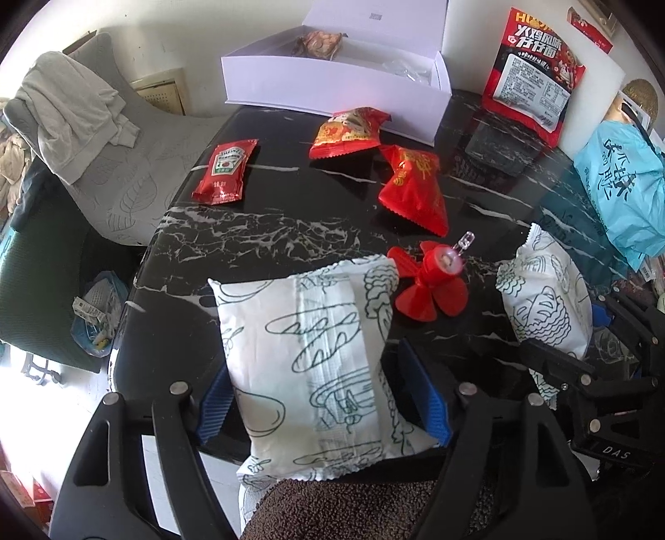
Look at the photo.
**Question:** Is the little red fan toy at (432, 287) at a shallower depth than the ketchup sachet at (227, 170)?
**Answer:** Yes

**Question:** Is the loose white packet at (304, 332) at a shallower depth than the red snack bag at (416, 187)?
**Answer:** Yes

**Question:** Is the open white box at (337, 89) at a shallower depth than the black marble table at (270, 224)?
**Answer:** No

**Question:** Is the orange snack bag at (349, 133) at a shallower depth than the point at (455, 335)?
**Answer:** No

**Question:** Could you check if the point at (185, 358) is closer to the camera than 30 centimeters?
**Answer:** Yes

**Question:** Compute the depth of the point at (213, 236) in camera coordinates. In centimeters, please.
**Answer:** About 15.0 centimeters

